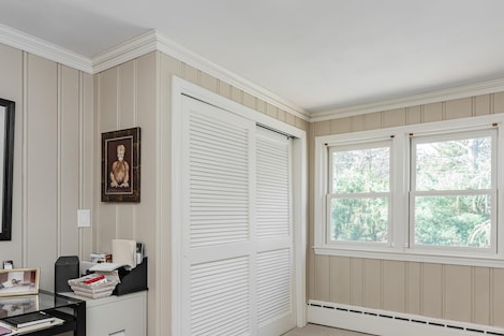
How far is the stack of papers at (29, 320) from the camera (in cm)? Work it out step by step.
Edges: (9, 325), (56, 317)
Actual size ≈ 24.1 cm
Size in pixels = √((56 - 9)² + (325 - 317)²) = 48 px
Focal length ≈ 350 px
Depth = focal length × actual size / size in pixels = 350 × 24.1 / 48 = 175.7 cm
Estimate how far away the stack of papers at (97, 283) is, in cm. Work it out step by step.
Edges: (69, 287), (119, 280)
Actual size ≈ 31.0 cm
Size in pixels = √((119 - 69)² + (287 - 280)²) = 50 px
Depth = focal length × actual size / size in pixels = 350 × 31.0 / 50 = 217.0 cm
